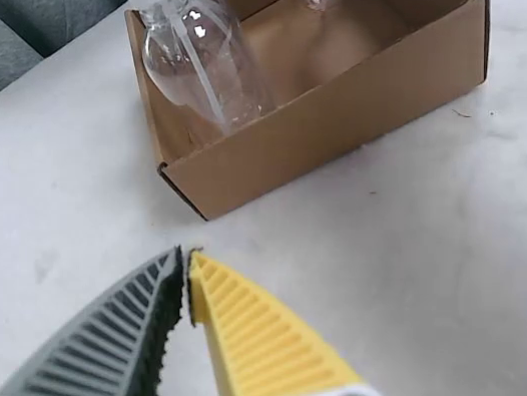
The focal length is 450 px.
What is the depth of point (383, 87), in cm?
22.1
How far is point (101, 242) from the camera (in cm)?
27.9
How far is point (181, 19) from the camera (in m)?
0.188
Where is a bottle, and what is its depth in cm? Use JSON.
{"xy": [196, 56], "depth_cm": 19.9}
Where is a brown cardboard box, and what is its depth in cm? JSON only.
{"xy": [397, 48], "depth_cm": 20.6}
